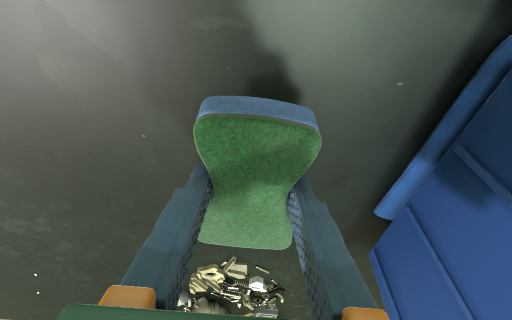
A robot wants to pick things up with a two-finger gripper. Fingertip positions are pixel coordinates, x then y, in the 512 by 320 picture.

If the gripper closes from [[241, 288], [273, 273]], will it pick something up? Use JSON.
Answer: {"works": true}

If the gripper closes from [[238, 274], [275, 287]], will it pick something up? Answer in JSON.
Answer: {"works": false, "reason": "slips"}

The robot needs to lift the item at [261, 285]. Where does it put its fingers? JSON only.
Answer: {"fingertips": [[248, 289], [269, 273]]}

